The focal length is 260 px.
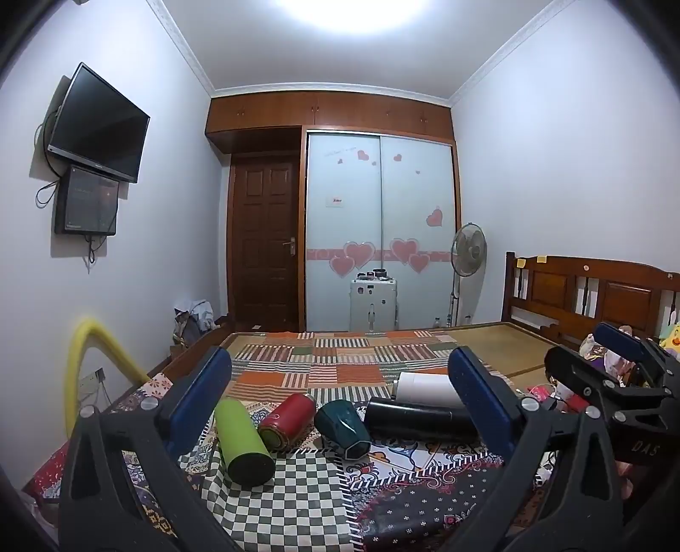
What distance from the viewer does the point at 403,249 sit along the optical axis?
2.389 meters

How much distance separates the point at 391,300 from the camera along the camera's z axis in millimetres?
2005

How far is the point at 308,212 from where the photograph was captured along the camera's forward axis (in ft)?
7.611

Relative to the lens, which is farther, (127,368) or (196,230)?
(196,230)

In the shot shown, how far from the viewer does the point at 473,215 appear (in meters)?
2.170

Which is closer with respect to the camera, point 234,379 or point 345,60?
point 234,379

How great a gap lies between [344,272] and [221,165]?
1955 mm

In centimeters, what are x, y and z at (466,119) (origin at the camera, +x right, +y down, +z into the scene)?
(124.0, -152.8, 204.0)

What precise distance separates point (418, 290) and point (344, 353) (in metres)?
1.408

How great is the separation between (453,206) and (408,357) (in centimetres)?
181.7

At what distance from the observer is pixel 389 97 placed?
2228 millimetres

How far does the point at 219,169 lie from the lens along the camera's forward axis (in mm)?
2636

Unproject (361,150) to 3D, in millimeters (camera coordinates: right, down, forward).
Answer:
(197, -1168, 2300)

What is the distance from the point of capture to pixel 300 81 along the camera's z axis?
2070 millimetres

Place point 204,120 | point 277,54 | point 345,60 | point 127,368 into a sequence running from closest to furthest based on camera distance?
point 127,368
point 277,54
point 345,60
point 204,120

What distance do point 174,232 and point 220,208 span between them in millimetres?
1106

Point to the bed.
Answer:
(298, 501)

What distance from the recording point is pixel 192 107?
171.4cm
